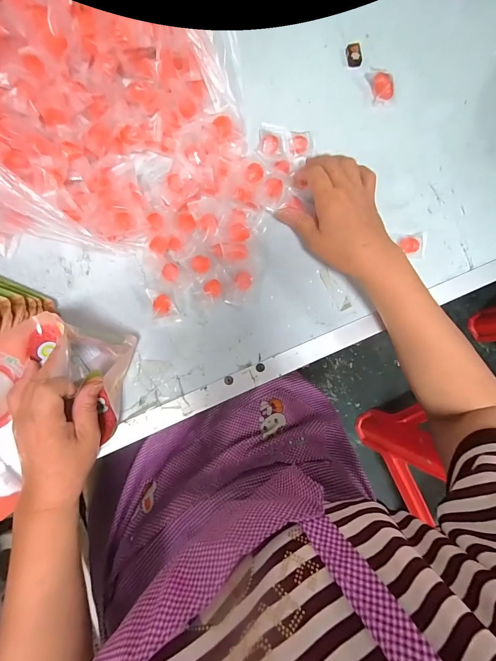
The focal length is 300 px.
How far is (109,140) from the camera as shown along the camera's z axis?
0.333 meters

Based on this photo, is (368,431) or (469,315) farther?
(469,315)

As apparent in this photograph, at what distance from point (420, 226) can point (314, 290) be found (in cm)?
15.9

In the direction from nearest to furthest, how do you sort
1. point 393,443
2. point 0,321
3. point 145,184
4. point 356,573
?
point 356,573
point 0,321
point 145,184
point 393,443

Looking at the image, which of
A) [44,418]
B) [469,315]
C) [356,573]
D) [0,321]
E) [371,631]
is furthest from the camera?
[469,315]

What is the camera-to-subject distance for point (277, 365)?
35.6 centimetres

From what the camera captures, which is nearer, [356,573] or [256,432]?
[356,573]

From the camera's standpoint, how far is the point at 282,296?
14.30 inches

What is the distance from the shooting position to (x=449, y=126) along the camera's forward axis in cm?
40.7

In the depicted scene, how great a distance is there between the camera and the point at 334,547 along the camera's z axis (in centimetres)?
21.0

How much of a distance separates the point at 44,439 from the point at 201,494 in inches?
6.80

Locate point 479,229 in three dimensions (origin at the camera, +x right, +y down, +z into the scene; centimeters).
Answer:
(30.2, -13.2, 39.6)

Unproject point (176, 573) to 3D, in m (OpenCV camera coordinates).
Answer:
(-0.053, 0.180, 0.225)

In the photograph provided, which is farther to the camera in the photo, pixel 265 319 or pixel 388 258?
pixel 265 319

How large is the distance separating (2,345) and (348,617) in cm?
36.4

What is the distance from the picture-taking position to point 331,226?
0.320 metres

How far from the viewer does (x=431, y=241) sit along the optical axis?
0.386m

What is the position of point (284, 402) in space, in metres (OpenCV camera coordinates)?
(0.051, 0.100, 0.424)

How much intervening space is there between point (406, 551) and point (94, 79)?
0.532 m

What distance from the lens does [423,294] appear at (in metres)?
0.309

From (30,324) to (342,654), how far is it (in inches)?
14.56

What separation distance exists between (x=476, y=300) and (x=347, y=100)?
105.0 cm

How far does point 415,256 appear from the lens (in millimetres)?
376
